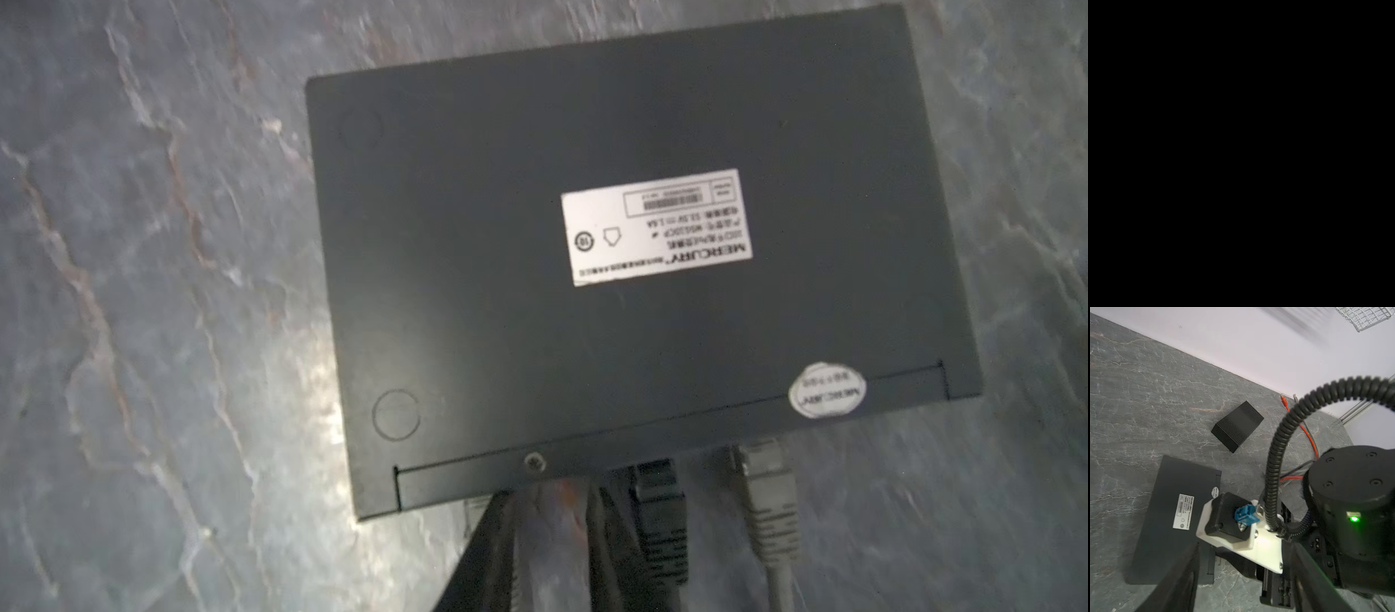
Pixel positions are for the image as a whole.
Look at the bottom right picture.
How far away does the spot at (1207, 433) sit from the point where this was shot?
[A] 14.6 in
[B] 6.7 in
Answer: [A]
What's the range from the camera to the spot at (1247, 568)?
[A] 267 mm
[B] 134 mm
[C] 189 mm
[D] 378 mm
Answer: [C]
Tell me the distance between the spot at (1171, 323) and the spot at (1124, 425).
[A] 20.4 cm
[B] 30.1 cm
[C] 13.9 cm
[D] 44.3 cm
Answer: [B]
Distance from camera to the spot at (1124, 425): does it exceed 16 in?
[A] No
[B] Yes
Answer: [A]
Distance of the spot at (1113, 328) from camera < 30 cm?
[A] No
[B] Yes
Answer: [A]
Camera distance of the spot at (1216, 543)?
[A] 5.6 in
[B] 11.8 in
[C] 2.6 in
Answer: [A]
